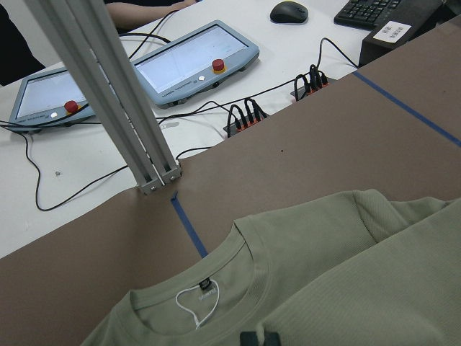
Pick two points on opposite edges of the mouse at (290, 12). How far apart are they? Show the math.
Real span ~ 10.3 cm
Edge pixels: (271, 12), (307, 12)
Span in the image = 307 - 271 = 36 px
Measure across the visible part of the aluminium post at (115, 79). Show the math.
Real span ~ 6.2 cm
Edge pixels: (85, 99), (133, 69)
Span in the image = sqrt((133 - 85)**2 + (99 - 69)**2) = 57 px
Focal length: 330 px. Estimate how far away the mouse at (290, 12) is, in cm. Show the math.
Depth = focal length * real span / span in the image = 330 * 10.3 / 36 = 94.4 cm
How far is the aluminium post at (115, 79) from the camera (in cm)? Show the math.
Depth = focal length * real span / span in the image = 330 * 6.2 / 57 = 35.9 cm
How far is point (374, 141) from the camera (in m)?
0.512
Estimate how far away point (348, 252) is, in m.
0.412
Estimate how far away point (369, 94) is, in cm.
57.6
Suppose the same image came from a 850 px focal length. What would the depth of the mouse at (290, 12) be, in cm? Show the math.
Depth = focal length * real span / span in the image = 850 * 10.3 / 36 = 243.2 cm
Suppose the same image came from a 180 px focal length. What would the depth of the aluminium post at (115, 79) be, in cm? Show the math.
Depth = focal length * real span / span in the image = 180 * 6.2 / 57 = 19.6 cm
